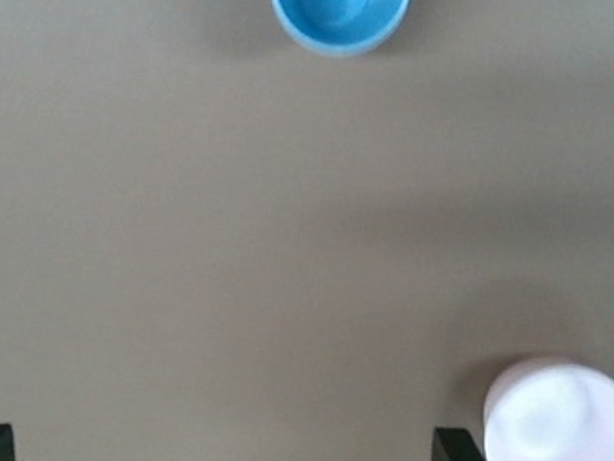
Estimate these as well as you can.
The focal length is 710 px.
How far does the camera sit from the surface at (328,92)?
20.8 inches
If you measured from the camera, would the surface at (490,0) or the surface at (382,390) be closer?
the surface at (490,0)
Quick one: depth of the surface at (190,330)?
22.7 inches
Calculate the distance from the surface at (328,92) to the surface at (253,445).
11.9 inches
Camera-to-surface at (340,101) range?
20.9 inches
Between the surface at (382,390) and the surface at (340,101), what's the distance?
9.5 inches
